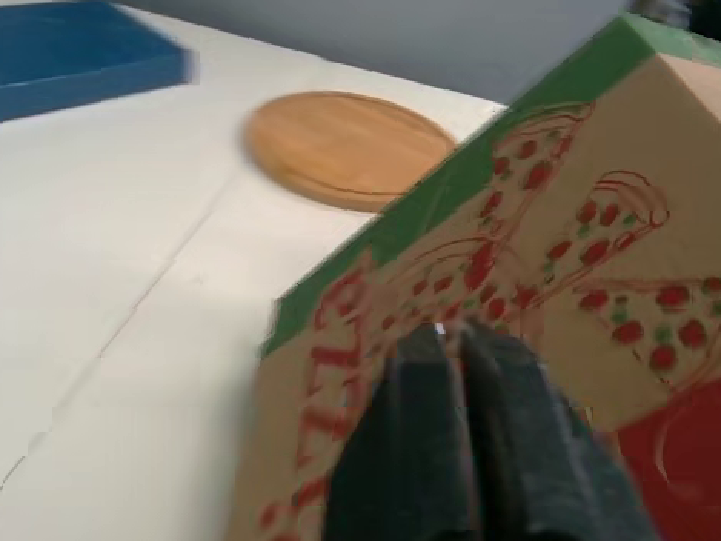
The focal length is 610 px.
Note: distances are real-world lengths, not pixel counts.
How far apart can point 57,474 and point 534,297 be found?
237mm

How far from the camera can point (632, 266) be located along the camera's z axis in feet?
0.461

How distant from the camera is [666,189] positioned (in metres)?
0.141

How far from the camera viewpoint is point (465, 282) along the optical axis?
0.193m

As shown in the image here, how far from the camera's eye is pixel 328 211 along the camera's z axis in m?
0.486

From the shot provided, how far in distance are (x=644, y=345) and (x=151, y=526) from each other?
22.8 cm

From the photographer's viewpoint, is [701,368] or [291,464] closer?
[701,368]

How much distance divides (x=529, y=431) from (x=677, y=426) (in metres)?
0.066

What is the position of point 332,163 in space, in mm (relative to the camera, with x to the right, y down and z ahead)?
(-23, -93, 534)

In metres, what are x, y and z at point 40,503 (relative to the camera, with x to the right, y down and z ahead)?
(-0.140, 0.102, 0.272)

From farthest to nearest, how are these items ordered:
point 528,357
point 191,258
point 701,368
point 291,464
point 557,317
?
point 191,258 → point 291,464 → point 557,317 → point 701,368 → point 528,357

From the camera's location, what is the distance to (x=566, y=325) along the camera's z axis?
0.150 metres

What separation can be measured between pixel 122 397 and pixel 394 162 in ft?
1.065

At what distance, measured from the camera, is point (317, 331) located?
26.2cm

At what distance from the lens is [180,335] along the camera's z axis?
35.8 centimetres

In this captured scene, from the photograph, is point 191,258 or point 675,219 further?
point 191,258

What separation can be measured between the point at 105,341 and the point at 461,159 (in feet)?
0.759

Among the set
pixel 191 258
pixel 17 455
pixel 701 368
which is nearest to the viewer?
pixel 701 368

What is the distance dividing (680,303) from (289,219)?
367 millimetres

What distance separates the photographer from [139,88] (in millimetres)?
583

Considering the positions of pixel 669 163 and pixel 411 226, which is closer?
pixel 669 163

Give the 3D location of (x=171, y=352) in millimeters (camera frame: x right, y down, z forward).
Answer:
(-105, 46, 347)

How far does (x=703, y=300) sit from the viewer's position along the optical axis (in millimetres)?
125
